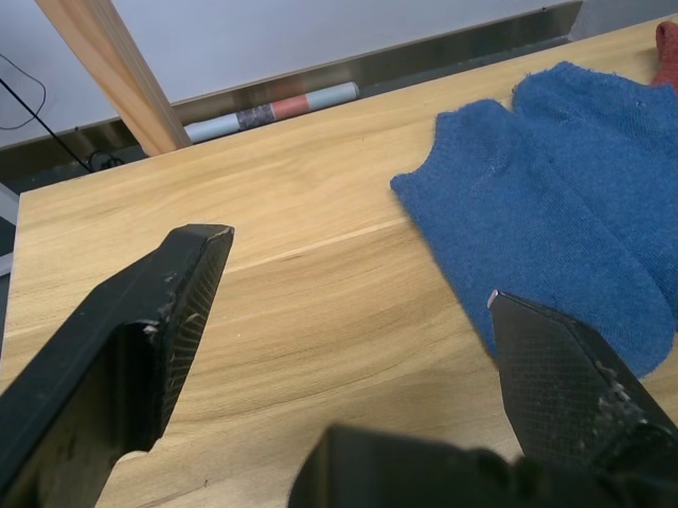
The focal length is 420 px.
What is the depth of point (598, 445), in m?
0.067
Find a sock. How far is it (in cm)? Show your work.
Position in the image: (504, 227)
Opposite edges: (465, 307), (587, 208)
Size in pixels = √((587 − 465)² + (307 − 208)²) = 157 px
Real size ≈ 7.5 cm
Depth = focal length × real size / size in pixels = 420 × 7.5 / 157 = 20.1 cm
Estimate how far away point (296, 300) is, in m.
0.242
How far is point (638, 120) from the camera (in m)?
0.214
